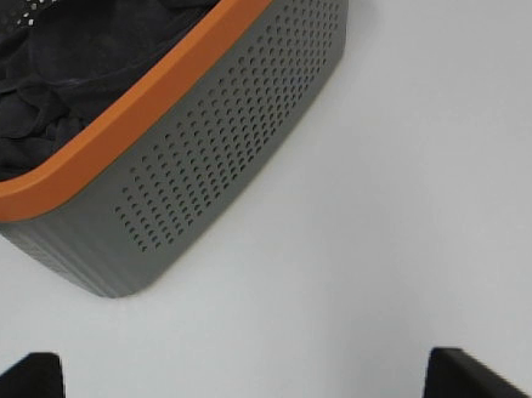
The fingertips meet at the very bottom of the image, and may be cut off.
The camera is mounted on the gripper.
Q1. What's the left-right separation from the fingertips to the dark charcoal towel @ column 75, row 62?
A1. 13 centimetres to the left

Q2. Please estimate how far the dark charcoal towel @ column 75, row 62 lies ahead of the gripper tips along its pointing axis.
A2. 41 centimetres

